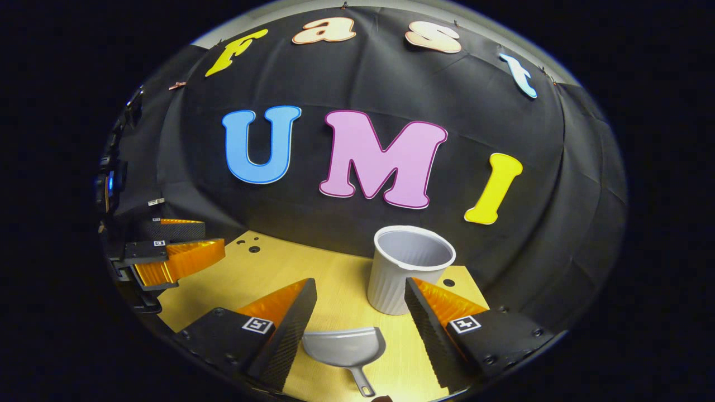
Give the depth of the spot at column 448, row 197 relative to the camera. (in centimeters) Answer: 47.5 centimeters
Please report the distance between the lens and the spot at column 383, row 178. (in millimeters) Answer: 474 millimeters
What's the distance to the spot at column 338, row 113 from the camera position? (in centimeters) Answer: 40.2 centimeters
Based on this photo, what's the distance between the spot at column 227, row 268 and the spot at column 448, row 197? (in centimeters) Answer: 76.6 centimeters
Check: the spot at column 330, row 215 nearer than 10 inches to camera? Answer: no
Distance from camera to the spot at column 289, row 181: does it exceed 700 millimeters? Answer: no
